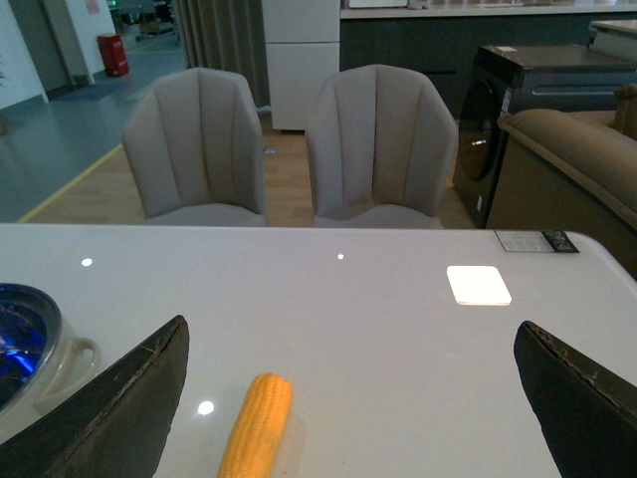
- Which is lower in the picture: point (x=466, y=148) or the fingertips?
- The fingertips.
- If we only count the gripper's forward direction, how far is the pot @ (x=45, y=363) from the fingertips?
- Roughly 17.6 cm.
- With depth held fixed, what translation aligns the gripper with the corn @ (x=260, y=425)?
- 6.6 cm to the left, 27.7 cm down.
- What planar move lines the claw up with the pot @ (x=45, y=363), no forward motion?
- 25.5 cm to the left, 20.2 cm down.
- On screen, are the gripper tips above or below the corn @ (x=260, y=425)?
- Above.
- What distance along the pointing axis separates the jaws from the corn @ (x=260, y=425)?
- Roughly 16.9 cm.
